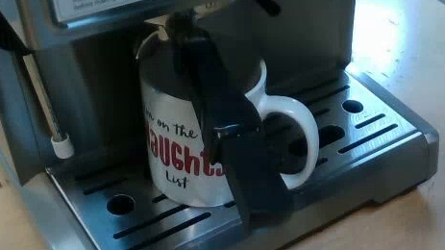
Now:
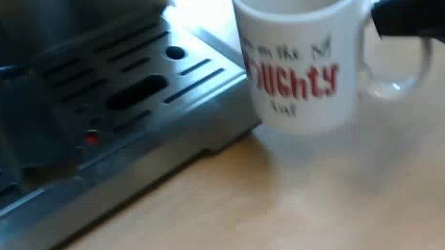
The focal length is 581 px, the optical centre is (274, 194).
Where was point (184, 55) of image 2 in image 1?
[359, 109]
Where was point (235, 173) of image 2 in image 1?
[397, 226]
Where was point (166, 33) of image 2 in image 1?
[346, 87]
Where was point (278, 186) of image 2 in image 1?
[439, 244]
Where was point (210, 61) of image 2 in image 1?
[384, 116]
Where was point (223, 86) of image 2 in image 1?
[395, 142]
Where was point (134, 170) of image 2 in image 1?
[307, 213]
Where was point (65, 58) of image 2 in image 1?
hidden
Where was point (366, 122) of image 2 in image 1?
out of view
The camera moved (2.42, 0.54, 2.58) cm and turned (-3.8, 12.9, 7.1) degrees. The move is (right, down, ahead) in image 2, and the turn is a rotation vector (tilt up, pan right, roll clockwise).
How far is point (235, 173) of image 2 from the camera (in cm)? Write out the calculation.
Same point in image 1: (397, 226)
Lens distortion: small
Without the rotation = (397, 226) rotated by (3.8, -12.9, -7.1) degrees = (265, 180)
Parallax in x = 265 - 235 = 30 px
Pixels from centre = 265 - 274 = -9 px
Depth = (focal length * move right - pixels from centre * move ahead) / parallax = (581 * 2.42 - (-9) * 2.58) / 30 = (1406.02 - (-23.22)) / 30 = 1429.24 / 30 = 47.6 cm
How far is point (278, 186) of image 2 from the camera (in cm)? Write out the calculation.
Same point in image 1: (439, 244)
Lens distortion: small
Without the rotation = (439, 244) rotated by (3.8, -12.9, -7.1) degrees = (306, 192)
Parallax in x = 306 - 278 = 28 px
Pixels from centre = 306 - 274 = 32 px
Depth = (focal length * move right - pixels from centre * move ahead) / parallax = (581 * 2.42 - 32 * 2.58) / 28 = (1406.02 - 82.56) / 28 = 1323.46 / 28 = 47.3 cm
